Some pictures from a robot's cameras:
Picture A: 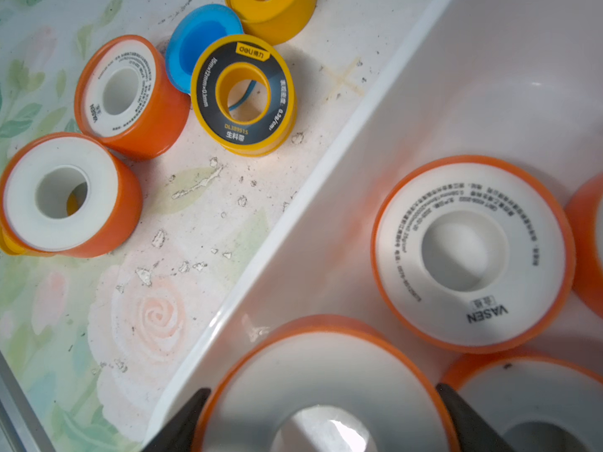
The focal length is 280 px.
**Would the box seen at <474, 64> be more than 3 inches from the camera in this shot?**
Yep

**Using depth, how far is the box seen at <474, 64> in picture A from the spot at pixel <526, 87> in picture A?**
Approximately 1.2 inches.

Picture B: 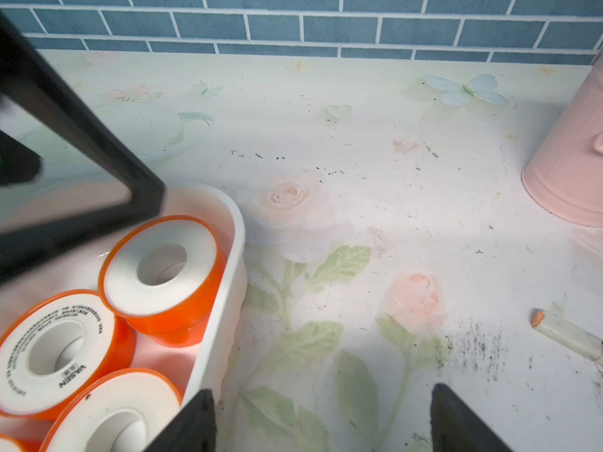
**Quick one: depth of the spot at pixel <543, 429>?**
The spot at pixel <543, 429> sits about 6.2 inches away.

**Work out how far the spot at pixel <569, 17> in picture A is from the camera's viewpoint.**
Somewhere near 4.1 inches.

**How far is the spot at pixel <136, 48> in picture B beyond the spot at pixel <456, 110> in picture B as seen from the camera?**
Close to 6.8 inches.

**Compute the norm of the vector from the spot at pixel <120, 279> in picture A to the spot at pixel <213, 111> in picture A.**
The distance is about 5.0 inches.

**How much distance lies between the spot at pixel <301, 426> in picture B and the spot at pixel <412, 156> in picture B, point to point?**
Around 10.7 inches.

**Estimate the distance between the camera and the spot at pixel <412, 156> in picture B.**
12.5 inches from the camera.

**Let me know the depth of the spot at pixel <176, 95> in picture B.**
About 16.6 inches.

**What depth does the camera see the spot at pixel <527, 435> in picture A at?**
Its depth is about 4.0 inches.

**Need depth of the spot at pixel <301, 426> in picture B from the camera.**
I'd say 6.6 inches.

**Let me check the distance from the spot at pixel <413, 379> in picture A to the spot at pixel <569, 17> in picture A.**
Around 5.3 inches.

